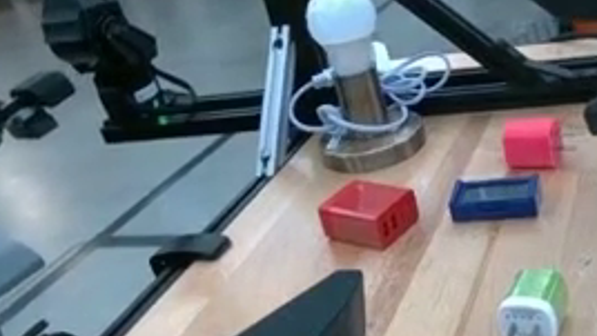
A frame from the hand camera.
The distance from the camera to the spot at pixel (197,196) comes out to 2.830 m.
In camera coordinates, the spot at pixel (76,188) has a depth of 3.268 m.
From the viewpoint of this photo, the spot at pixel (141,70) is 0.852 m away.
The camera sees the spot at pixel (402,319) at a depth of 0.421 m.
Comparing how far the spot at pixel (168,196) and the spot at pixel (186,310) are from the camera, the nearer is the spot at pixel (186,310).
